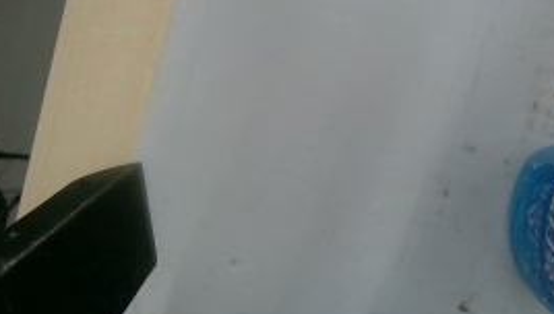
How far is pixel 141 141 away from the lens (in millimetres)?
325

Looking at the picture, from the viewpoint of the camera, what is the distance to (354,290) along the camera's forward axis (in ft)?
0.962

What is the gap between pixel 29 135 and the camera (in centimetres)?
114.2

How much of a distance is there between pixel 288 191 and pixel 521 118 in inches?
6.07

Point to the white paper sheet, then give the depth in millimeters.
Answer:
(323, 122), 291 millimeters

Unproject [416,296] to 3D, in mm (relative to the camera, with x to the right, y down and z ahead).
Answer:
(91, 91, 283)

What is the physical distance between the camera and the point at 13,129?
115.2 centimetres

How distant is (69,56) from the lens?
355mm

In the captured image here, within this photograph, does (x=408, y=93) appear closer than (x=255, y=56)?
Yes

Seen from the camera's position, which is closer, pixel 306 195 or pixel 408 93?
pixel 408 93

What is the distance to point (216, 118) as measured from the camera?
0.310 meters

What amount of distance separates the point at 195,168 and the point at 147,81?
76 mm

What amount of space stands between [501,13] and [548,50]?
1.42 inches

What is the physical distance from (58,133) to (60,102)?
2.4 cm

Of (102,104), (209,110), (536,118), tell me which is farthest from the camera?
(102,104)

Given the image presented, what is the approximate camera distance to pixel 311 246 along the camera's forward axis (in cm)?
29.9

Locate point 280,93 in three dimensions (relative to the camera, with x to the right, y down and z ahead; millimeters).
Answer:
(3, -41, 297)

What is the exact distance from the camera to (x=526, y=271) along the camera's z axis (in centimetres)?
23.6
